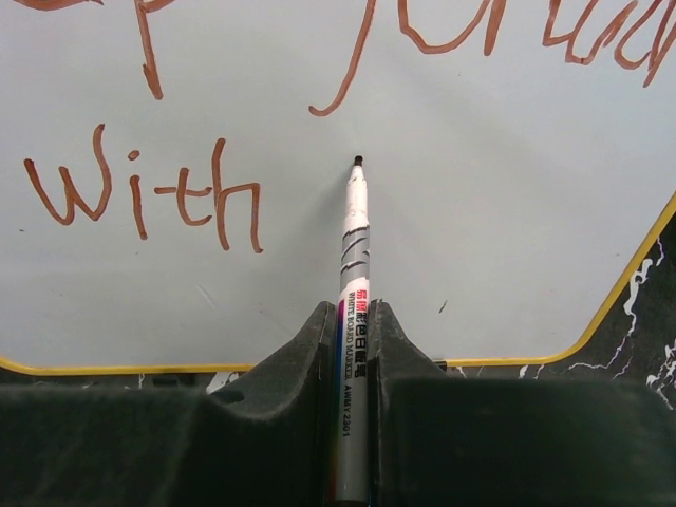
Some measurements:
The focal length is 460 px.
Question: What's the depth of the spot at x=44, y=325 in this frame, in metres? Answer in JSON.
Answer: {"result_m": 0.247}

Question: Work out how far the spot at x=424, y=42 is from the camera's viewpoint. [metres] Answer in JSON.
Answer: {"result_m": 0.158}

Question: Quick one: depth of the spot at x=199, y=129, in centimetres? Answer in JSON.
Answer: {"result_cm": 17.8}

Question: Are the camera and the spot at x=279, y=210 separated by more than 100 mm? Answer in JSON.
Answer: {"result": true}

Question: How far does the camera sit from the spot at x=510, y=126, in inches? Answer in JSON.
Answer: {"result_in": 7.1}

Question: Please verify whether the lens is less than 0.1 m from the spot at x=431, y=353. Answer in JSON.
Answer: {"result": false}

